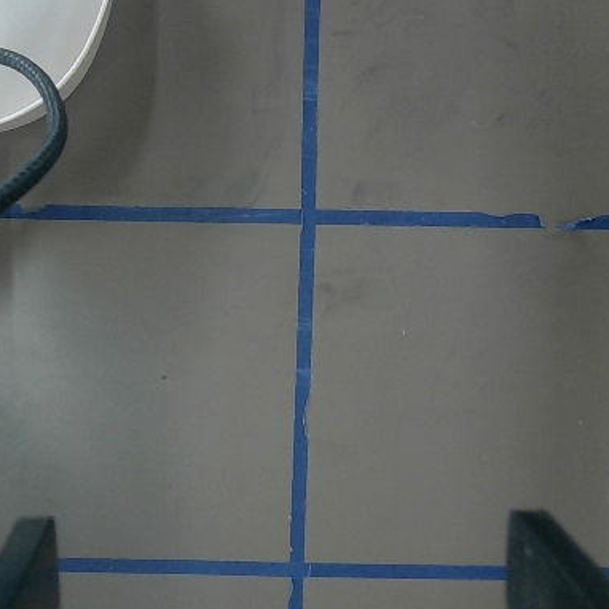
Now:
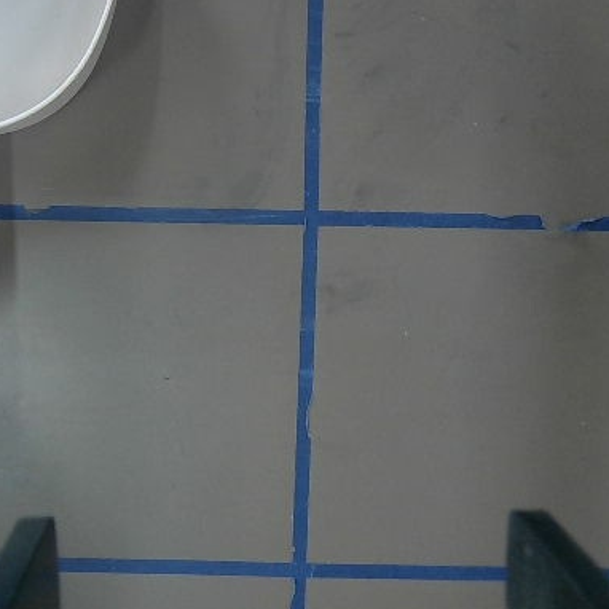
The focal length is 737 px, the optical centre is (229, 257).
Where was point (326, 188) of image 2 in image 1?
[323, 187]
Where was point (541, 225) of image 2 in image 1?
[538, 224]
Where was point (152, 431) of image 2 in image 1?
[149, 430]
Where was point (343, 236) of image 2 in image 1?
[341, 235]
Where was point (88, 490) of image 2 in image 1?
[85, 490]
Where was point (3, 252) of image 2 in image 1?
[0, 252]
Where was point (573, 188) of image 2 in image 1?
[571, 187]
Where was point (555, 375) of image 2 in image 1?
[553, 374]
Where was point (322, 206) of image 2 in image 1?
[320, 204]
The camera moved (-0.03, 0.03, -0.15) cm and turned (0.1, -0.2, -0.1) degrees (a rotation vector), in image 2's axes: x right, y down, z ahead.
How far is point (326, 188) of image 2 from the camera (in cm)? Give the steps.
Same point in image 1: (323, 187)
Lens distortion: small
With the camera's turn undone = (323, 187) rotated by (-0.1, 0.2, 0.1) degrees = (326, 188)
Parallax in x = 326 - 326 = 0 px, too small to triangulate
Depth by eye ≈ 48.5 cm
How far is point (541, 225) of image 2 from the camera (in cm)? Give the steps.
Same point in image 1: (538, 224)
Lens distortion: small
With the camera's turn undone = (538, 224) rotated by (-0.1, 0.2, 0.1) degrees = (541, 226)
Parallax in y = 226 - 225 = 1 px, too small to triangulate
Depth by eye ≈ 48.5 cm
